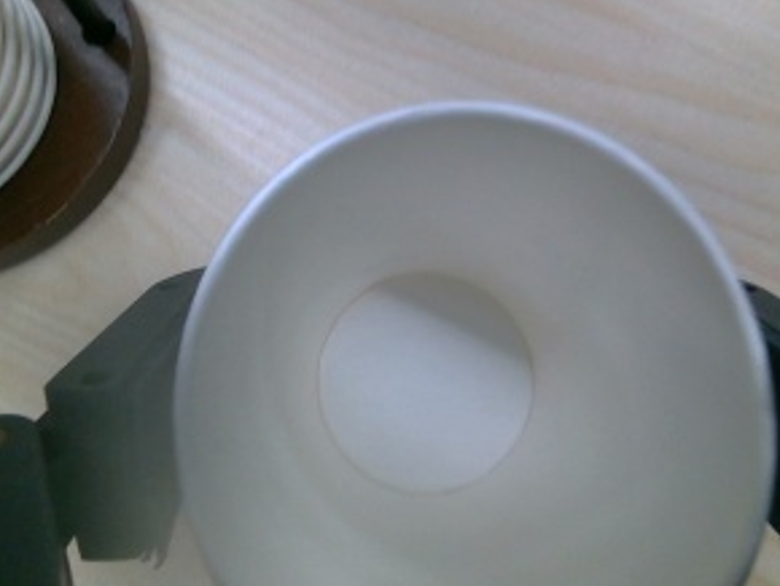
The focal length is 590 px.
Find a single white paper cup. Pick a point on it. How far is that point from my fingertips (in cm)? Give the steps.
Where the fingertips would meet: pixel (440, 296), depth ≈ 11.2 cm
Single white paper cup: pixel (469, 385), depth ≈ 13.7 cm
Forward = object depth - fingertip depth = 13.7 - 11.2 = 2.5 cm
Right of the fingertips ≈ 0.9 cm
Down from the fingertips ≈ 2.2 cm
Distance = √(forward² + right² + down²) = √(2.5² + 0.9² + 2.2²) = 3.4 cm
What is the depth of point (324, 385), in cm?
13.4
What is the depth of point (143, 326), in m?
0.076
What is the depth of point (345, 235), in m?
0.105
